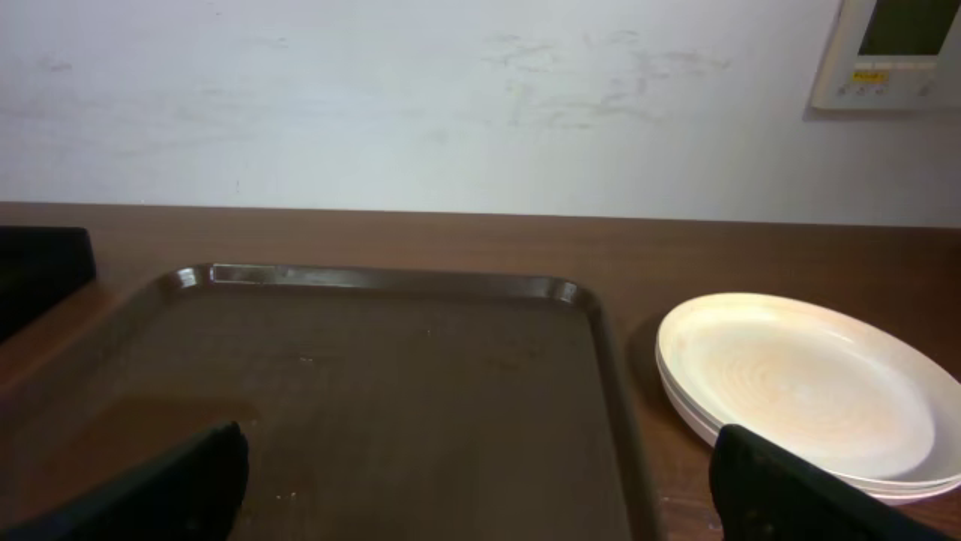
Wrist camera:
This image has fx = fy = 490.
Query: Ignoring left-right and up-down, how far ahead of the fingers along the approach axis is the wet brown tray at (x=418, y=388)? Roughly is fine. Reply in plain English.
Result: The gripper's remaining advance to be level with the wet brown tray is 0.21 m.
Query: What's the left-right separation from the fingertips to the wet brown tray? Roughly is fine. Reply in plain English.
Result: For the fingers to line up with the wet brown tray, the hand should shift 0.04 m to the left.
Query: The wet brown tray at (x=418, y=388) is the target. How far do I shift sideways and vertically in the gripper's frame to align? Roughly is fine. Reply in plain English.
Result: The in-plane displacement from the gripper axis to the wet brown tray at (x=418, y=388) amounts to 0.04 m to the left and 0.15 m down.
